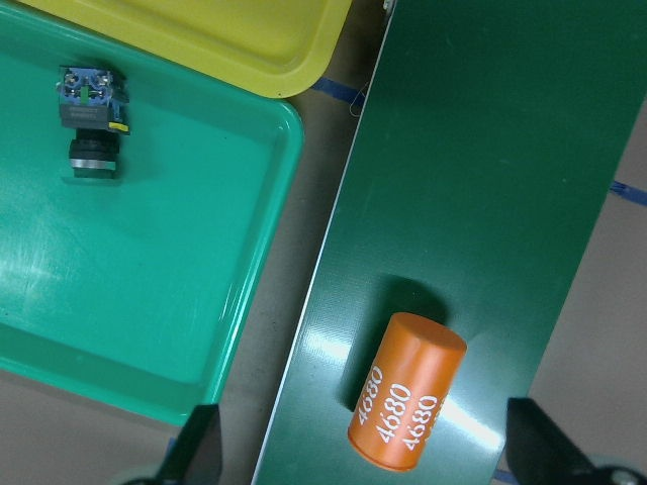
depth at point <86, 176>	12.0 inches
depth at point <482, 230>	10.9 inches
depth at point <288, 230>	13.7 inches
depth at point <68, 186>	13.4 inches
